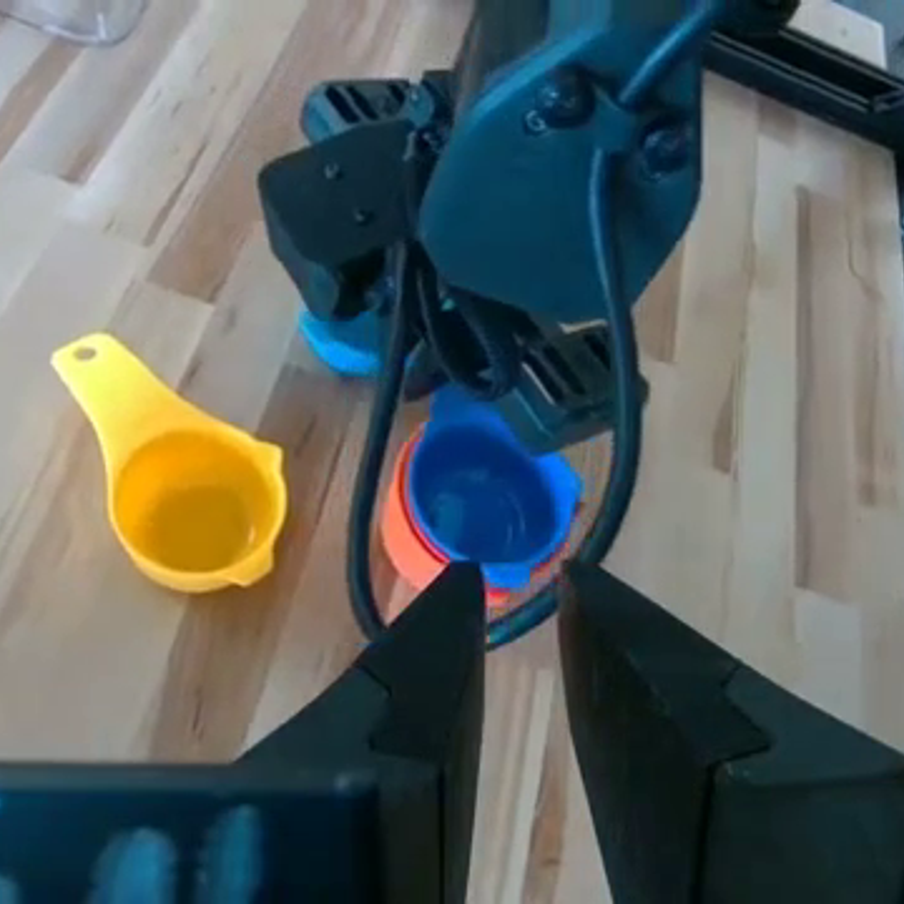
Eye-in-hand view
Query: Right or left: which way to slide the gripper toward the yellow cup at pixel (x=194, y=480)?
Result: Left.
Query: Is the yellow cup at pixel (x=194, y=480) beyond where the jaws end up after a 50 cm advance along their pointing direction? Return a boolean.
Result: False
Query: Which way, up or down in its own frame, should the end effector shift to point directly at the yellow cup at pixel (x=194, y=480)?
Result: Down.
